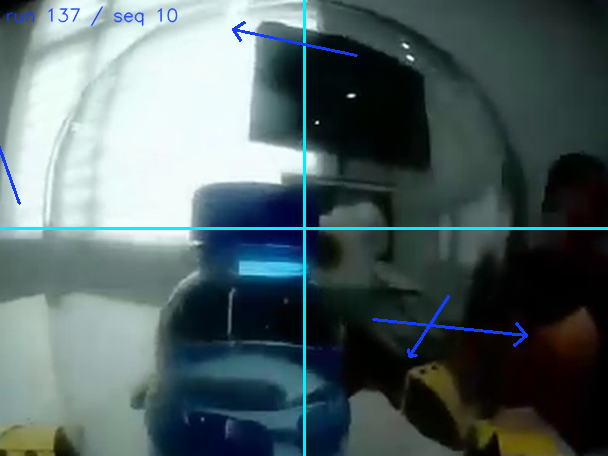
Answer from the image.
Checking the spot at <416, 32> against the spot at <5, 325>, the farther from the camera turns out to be the spot at <416, 32>.
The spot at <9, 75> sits one hundred sixty-four centimetres from the camera.
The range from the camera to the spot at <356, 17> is one hundred twenty-six centimetres.
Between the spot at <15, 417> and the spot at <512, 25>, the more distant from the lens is the spot at <512, 25>.
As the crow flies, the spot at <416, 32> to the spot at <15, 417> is one hundred sixty centimetres.
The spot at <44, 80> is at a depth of one hundred fifty-five centimetres.
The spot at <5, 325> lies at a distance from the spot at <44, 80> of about one hundred seventy-four centimetres.
